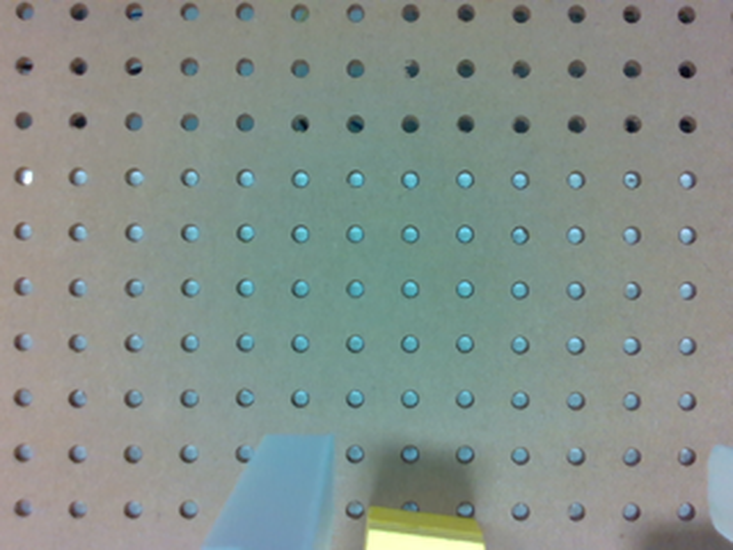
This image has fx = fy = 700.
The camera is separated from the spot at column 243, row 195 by 324 mm.
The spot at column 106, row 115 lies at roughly 324 mm from the camera.
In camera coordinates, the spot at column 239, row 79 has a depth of 324 mm.
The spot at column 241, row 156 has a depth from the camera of 324 mm.
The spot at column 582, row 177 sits 326 mm from the camera.
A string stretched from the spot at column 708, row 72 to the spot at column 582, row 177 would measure 74 mm.
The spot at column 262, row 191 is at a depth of 324 mm.
